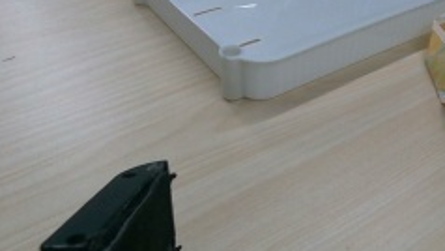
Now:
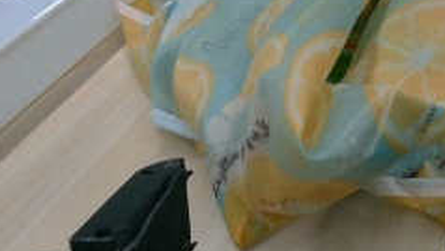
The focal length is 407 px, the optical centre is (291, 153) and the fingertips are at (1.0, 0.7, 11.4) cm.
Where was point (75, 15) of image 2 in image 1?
[402, 20]
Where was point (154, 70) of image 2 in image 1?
out of view
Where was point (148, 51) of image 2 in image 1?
out of view
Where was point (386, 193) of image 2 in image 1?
out of view
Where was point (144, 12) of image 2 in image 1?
out of view
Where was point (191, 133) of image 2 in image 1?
out of view
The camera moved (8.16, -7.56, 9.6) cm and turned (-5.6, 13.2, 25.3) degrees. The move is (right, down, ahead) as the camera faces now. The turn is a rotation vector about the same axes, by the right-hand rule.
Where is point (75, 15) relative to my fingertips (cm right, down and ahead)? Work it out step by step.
Match in image 1: (402, 20)
Lens distortion: small
With the camera's turn undone = (402, 20) rotated by (5.6, -13.2, -25.3) degrees = (234, -37)
Parallax in x = 234 - 75 = 159 px
Pixels from centre = 234 - 291 = -57 px
Depth = (focal length · move right - pixels from centre · move ahead) / parallax = (407 · 8.16 - (-57) · 9.6) / 159 = (3321.12 - (-547.2)) / 159 = 3868.32 / 159 = 24.3 cm
Right of the camera = (x - centre x) · depth / focal length = (75 - 291) · 24.3 / 407 = -12.9 cm
Down from the camera = (y - centre y) · depth / focal length = (15 - 153) · 24.3 / 407 = -8.2 cm
From the fingertips = (right, down, depth) - fingertips = (-12.9, -8.2, 24.3) - (1.0, 0.7, 11.4) = (-13.9, -8.9, 12.9) cm
Between the fingers? no
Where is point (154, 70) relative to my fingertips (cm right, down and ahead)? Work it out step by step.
Match in image 1: out of view, so can't triangulate
Depth by eye ≈ 19.3 cm
Right of the camera = (x - centre x) · depth / focal length = (154 - 291) · 19.3 / 407 = -6.5 cm
Down from the camera = (y - centre y) · depth / focal length = (70 - 153) · 19.3 / 407 = -3.9 cm
From the fingertips = (right, down, depth) - fingertips = (-6.5, -3.9, 19.3) - (1.0, 0.7, 11.4) = (-7.5, -4.6, 7.9) cm
Between the fingers? no
